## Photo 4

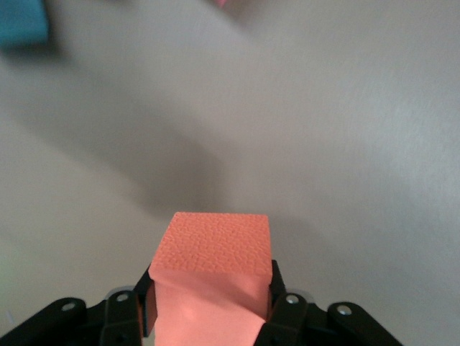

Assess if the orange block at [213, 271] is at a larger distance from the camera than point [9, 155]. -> No
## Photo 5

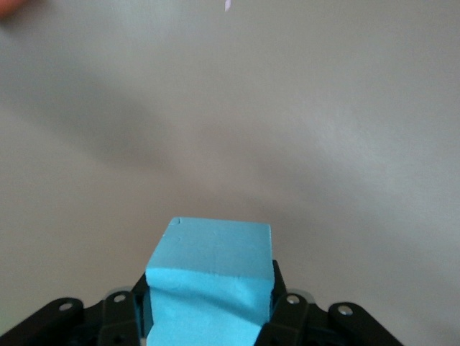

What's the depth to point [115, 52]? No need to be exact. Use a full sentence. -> The z-distance from the camera to point [115, 52] is 31 centimeters.
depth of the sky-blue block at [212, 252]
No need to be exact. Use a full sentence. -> In camera coordinates, the sky-blue block at [212, 252] has a depth of 14 centimeters.
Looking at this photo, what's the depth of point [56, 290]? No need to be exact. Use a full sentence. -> The depth of point [56, 290] is 41 centimeters.
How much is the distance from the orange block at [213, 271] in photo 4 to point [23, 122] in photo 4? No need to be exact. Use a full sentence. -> The orange block at [213, 271] in photo 4 and point [23, 122] in photo 4 sit about 24 centimeters from each other.
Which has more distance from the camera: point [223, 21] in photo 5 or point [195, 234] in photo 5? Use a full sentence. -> Between point [195, 234] in photo 5 and point [223, 21] in photo 5, the more distant from the lens is point [223, 21] in photo 5.
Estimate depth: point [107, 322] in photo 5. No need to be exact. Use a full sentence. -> The depth at point [107, 322] in photo 5 is 9 centimeters.
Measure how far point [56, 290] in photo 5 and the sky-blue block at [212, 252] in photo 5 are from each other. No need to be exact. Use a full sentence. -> distance from point [56, 290] in photo 5 to the sky-blue block at [212, 252] in photo 5 is roughly 39 centimeters
